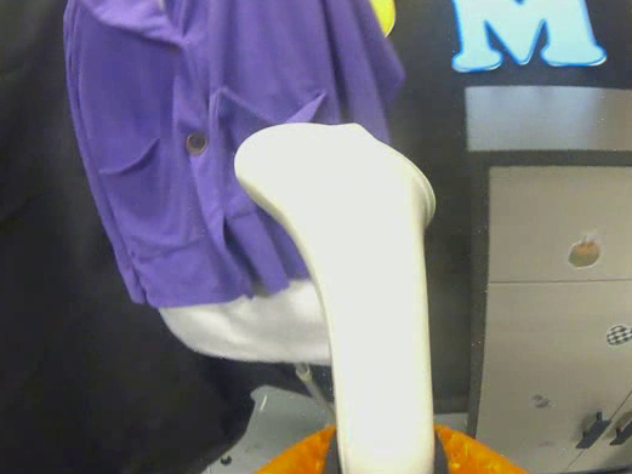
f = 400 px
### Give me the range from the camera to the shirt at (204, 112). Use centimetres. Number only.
35

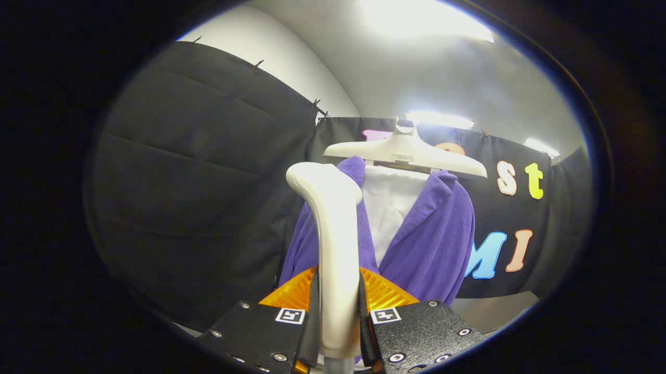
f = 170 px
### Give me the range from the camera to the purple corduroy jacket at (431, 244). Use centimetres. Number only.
25

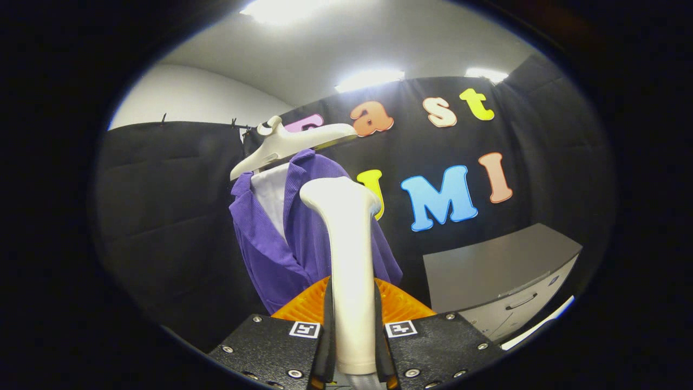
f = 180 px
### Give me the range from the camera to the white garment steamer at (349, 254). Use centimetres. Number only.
12

